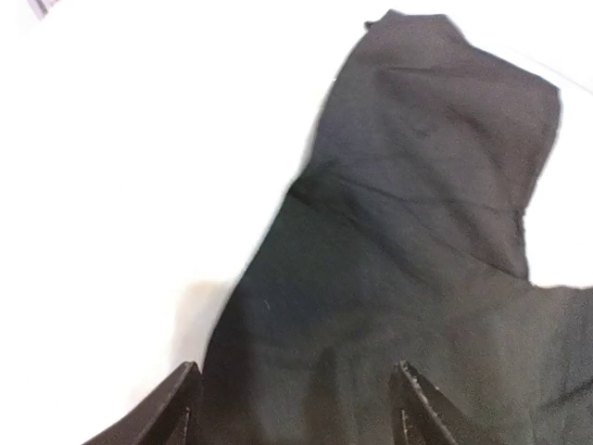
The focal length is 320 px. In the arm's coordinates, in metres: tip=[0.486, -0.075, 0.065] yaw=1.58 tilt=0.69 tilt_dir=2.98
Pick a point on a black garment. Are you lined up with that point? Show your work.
Black garment: pixel (390, 260)
Where the gripper would land if lowered vertically: (278, 350)
Error right in the image: about 0.061 m
Error up in the image: about 0.048 m
Image right, in the arm's axes = (cos(yaw), sin(yaw)) = (cos(1.58), sin(1.58)) = (-0.009, 1.000)
Image up, in the arm's axes = (-sin(yaw), cos(yaw)) = (-1.000, -0.009)
Move = error right * image right + error up * image up = 0.061 * (-0.009, 1.000) + 0.048 * (-1.000, -0.009) = (-0.049, 0.061) m
Goal = tip + move = (0.486, -0.075) + (-0.049, 0.061) = (0.437, -0.014) m
Distance to move = sqrt((-0.049)^2 + 0.061^2) = 0.078 m
Lined up (within 0.02 m)? 0.078 >= 0.02, so no
